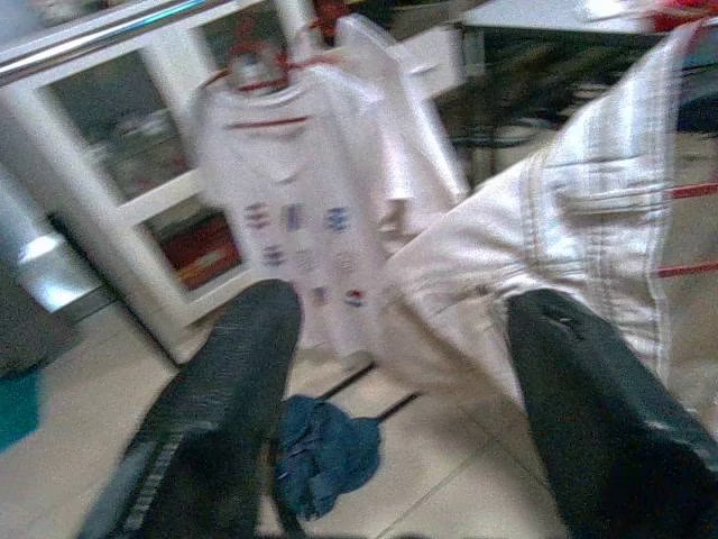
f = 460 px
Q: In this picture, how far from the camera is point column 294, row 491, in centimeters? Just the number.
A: 95.5
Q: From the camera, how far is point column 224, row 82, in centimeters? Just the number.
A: 65.8
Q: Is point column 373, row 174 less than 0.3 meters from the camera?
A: no
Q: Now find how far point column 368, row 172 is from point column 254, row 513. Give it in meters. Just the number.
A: 0.637
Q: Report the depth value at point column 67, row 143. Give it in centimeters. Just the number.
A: 102.6
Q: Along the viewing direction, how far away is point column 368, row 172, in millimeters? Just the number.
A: 684
